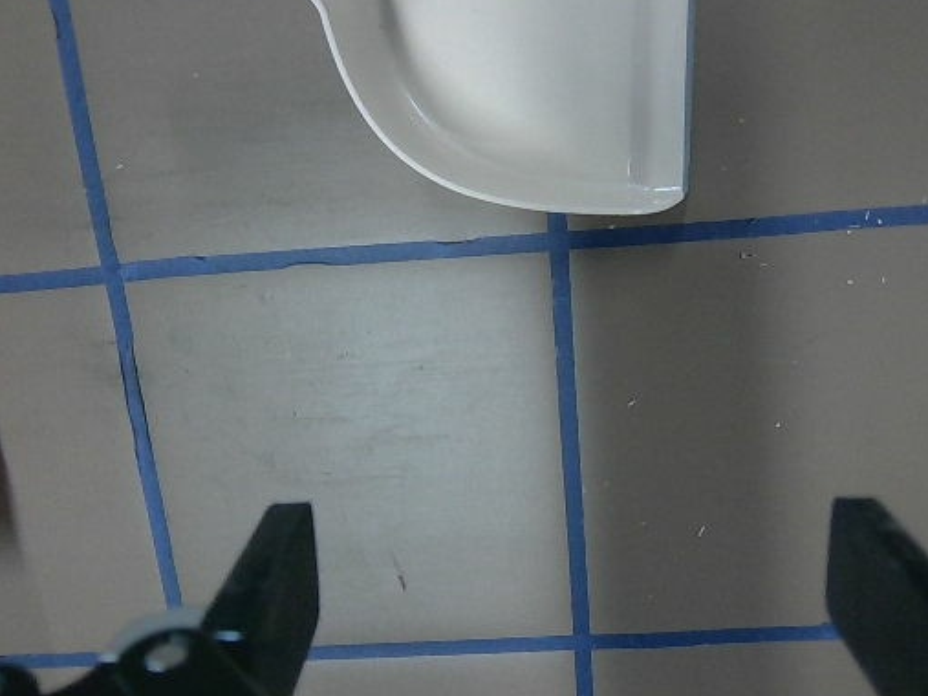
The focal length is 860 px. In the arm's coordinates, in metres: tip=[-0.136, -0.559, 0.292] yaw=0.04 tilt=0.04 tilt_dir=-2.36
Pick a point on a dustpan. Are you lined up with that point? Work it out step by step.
Dustpan: at (515, 28)
Spot straight below the gripper: (562, 243)
Gap right in the picture ≈ -0.022 m
Gap up in the picture ≈ 0.106 m
Picture right, in the arm's axes = (cos(yaw), sin(yaw)) = (cos(0.04), sin(0.04)) = (0.999, 0.040)
Picture up, in the arm's axes = (-sin(yaw), cos(yaw)) = (-0.040, 0.999)
Move = gap right · picture right + gap up · picture up = -0.022 · (0.999, 0.040) + 0.106 · (-0.040, 0.999) = (-0.026, 0.105) m
New position = tip + move = (-0.136, -0.559) + (-0.026, 0.105) = (-0.162, -0.454) m
Distance to move = √((-0.026)² + 0.105²) = 0.108 m
Lined up (within 0.02 m)? 0.108 ≥ 0.02, so no
